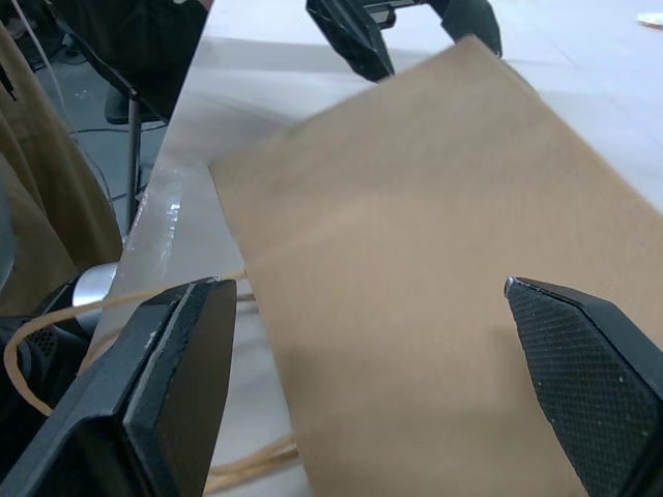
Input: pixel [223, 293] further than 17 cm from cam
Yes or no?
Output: no
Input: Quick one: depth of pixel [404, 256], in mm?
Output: 131 mm
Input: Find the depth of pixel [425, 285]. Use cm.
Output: 12.4 cm
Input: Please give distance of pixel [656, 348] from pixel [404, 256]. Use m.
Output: 0.074 m
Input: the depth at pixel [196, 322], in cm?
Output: 7.1 cm
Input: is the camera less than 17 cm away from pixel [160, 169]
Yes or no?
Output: no
